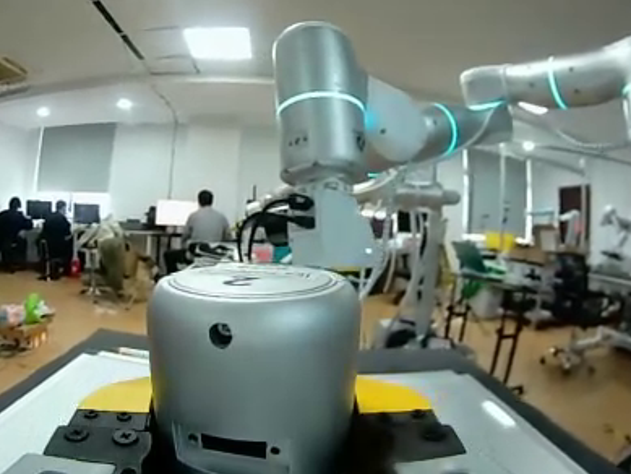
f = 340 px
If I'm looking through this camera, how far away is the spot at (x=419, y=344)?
1.92 meters
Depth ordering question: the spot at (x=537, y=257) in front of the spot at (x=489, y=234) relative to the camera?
yep
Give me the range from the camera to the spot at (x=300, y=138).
0.33 meters
